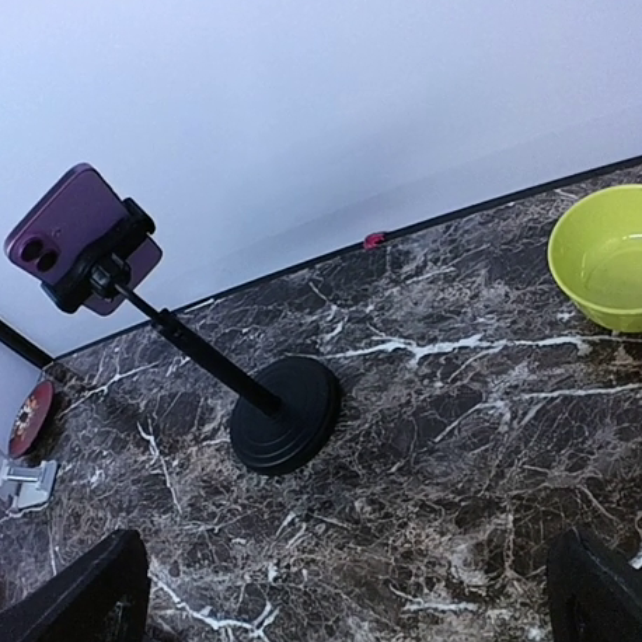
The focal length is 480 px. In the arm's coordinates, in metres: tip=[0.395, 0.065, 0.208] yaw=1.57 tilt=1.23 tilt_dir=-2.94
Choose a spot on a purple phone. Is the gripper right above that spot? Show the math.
Purple phone: pixel (80, 209)
Where the gripper would land: (525, 618)
Offset right in the image ≈ -0.149 m
Offset up in the image ≈ 0.187 m
Image right, in the arm's axes = (cos(yaw), sin(yaw)) = (cos(1.57), sin(1.57)) = (0.001, 1.000)
Image up, in the arm's axes = (-sin(yaw), cos(yaw)) = (-1.000, 0.001)
Move = offset right × image right + offset up × image up = -0.149 × (0.001, 1.000) + 0.187 × (-1.000, 0.001) = (-0.187, -0.149) m
New position = tip + move = (0.395, 0.065) + (-0.187, -0.149) = (0.208, -0.084) m
Distance to move = √((-0.187)² + (-0.149)²) = 0.239 m
Lined up (within 0.02 m)? 0.239 ≥ 0.02, so no
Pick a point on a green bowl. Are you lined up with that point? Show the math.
Green bowl: pixel (631, 248)
Where the gripper would land: (525, 618)
Offset right in the image ≈ 0.136 m
Offset up in the image ≈ 0.218 m
Image right, in the arm's axes = (cos(yaw), sin(yaw)) = (cos(1.57), sin(1.57)) = (0.001, 1.000)
Image up, in the arm's axes = (-sin(yaw), cos(yaw)) = (-1.000, 0.001)
Move = offset right × image right + offset up × image up = 0.136 × (0.001, 1.000) + 0.218 × (-1.000, 0.001) = (-0.218, 0.136) m
New position = tip + move = (0.395, 0.065) + (-0.218, 0.136) = (0.177, 0.201) m
Distance to move = √((-0.218)² + 0.136²) = 0.257 m
Lined up (within 0.02 m)? 0.257 ≥ 0.02, so no
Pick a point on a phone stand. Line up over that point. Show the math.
Phone stand: pixel (285, 412)
Where the gripper would land: (525, 618)
Offset right in the image ≈ -0.164 m
Offset up in the image ≈ 0.183 m
Image right, in the arm's axes = (cos(yaw), sin(yaw)) = (cos(1.57), sin(1.57)) = (0.001, 1.000)
Image up, in the arm's axes = (-sin(yaw), cos(yaw)) = (-1.000, 0.001)
Move = offset right × image right + offset up × image up = -0.164 × (0.001, 1.000) + 0.183 × (-1.000, 0.001) = (-0.183, -0.164) m
New position = tip + move = (0.395, 0.065) + (-0.183, -0.164) = (0.212, -0.099) m
Distance to move = √((-0.183)² + (-0.164)²) = 0.246 m
Lined up before the move (within 0.02 m)? 0.246 ≥ 0.02, so no
